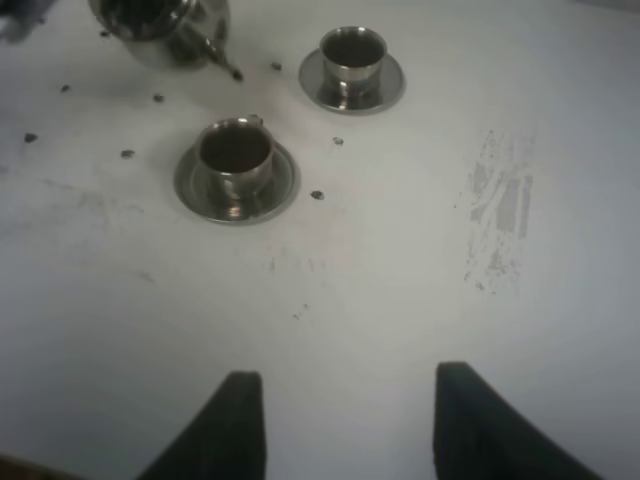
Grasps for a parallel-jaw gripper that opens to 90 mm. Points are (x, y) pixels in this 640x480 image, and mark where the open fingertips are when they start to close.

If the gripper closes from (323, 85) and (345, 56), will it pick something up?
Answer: No

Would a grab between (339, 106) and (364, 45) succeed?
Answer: Yes

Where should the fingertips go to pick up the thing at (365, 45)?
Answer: [[305, 65], [396, 90]]

